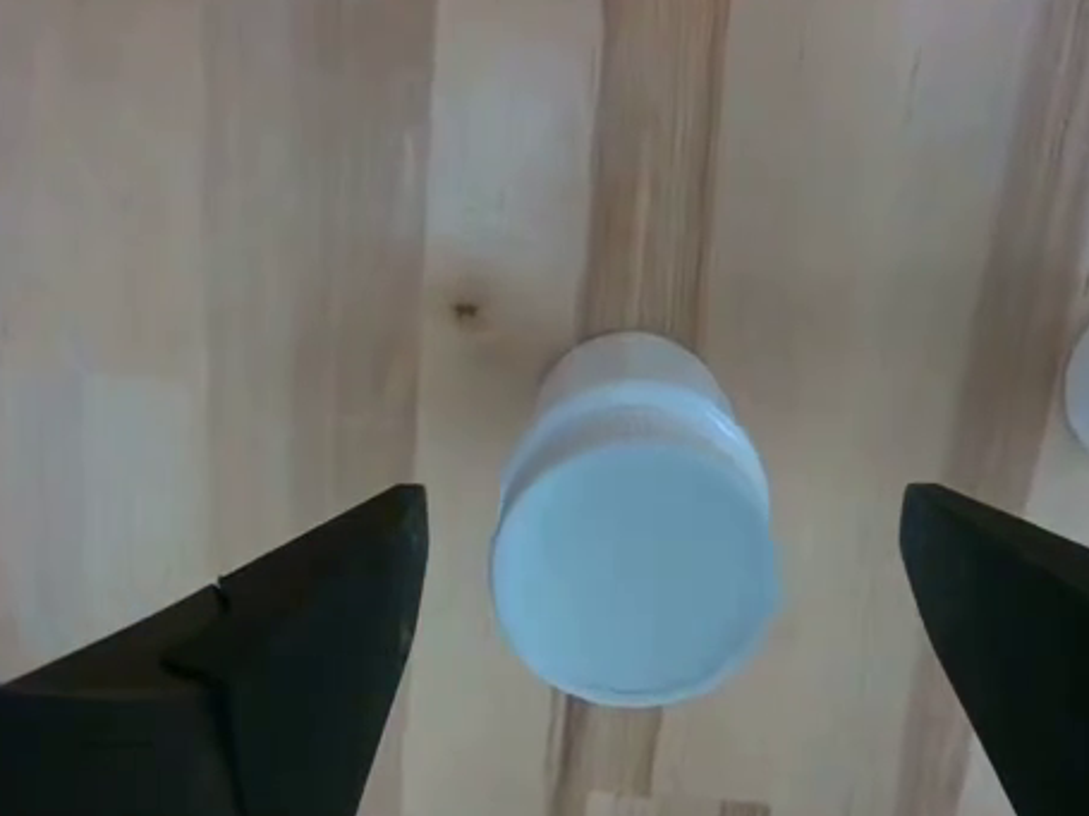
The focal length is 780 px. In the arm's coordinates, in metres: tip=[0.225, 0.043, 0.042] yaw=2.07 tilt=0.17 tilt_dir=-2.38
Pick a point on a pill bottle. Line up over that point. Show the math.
Pill bottle: pixel (633, 549)
Spot straight below the gripper: (685, 529)
Gap right in the image ≈ -0.007 m
Gap up in the image ≈ 0.004 m
Image right, in the arm's axes = (cos(yaw), sin(yaw)) = (cos(2.07), sin(2.07)) = (-0.479, 0.878)
Image up, in the arm's axes = (-sin(yaw), cos(yaw)) = (-0.878, -0.479)
Move = gap right * image right + gap up * image up = -0.007 * (-0.479, 0.878) + 0.004 * (-0.878, -0.479) = (0.000, -0.008) m
Goal = tip + move = (0.225, 0.043) + (0.000, -0.008) = (0.225, 0.035) m
Distance to move = sqrt(0.000^2 + (-0.008)^2) = 0.008 m
Already lined up (within 0.02 m)? 0.008 < 0.02, so yes
